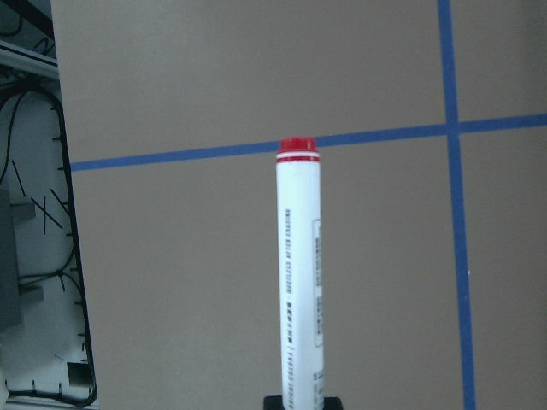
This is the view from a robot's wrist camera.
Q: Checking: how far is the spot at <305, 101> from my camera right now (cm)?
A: 37.0 centimeters
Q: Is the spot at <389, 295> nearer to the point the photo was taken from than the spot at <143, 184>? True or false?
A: True
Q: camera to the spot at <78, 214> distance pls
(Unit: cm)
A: 44.3 centimeters
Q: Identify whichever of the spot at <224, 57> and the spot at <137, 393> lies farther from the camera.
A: The spot at <137, 393>
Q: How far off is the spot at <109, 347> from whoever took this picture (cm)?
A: 45.1 centimeters
